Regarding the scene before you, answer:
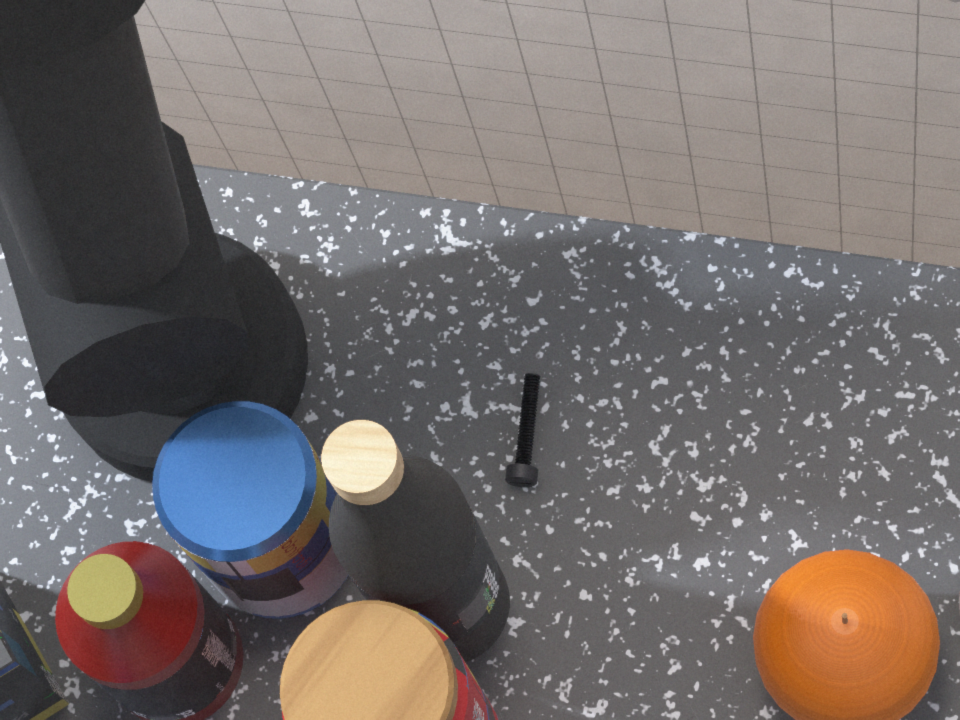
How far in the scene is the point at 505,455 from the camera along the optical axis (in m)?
1.316

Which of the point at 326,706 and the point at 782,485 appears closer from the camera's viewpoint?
the point at 326,706

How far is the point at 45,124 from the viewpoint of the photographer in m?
1.021

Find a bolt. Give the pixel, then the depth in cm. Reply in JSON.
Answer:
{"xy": [525, 437], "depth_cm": 130.6}

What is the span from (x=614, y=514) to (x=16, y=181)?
14.17 inches

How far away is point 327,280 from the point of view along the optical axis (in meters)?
1.359

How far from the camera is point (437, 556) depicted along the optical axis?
3.768 ft

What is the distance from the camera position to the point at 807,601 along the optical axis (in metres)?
1.198

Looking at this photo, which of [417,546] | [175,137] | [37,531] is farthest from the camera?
[37,531]

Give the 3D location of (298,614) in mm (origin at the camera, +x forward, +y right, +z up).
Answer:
(1298, -85, -120)

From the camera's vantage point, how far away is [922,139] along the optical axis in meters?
1.520

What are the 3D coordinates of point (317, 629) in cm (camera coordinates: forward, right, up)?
(115.0, -6.8, -11.2)

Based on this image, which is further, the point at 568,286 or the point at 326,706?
the point at 568,286

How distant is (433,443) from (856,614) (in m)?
0.238

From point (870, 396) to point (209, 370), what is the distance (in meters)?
0.313

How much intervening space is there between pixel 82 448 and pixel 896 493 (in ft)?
1.293

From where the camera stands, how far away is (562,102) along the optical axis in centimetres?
157.0

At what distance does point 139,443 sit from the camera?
1306 mm
